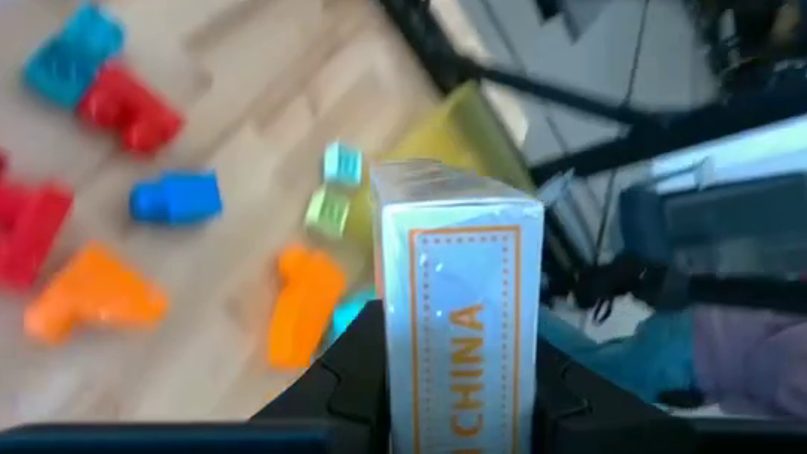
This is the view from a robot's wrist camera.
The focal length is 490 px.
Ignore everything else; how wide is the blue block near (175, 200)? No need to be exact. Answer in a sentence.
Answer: The true width of the blue block near (175, 200) is 4 cm.
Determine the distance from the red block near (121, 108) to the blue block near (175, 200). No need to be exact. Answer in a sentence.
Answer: The real-world distance between the red block near (121, 108) and the blue block near (175, 200) is approximately 7 cm.
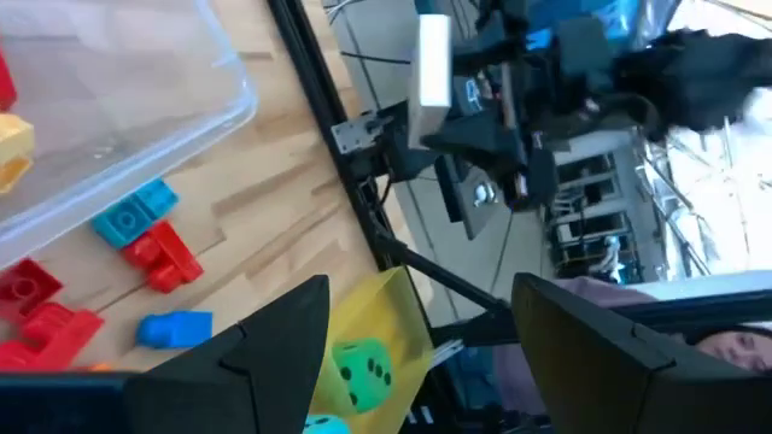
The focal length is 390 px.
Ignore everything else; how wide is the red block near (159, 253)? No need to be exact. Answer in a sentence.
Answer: The true width of the red block near (159, 253) is 4 cm.
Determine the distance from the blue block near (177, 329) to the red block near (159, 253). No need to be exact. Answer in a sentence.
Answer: The real-world distance between the blue block near (177, 329) and the red block near (159, 253) is approximately 7 cm.
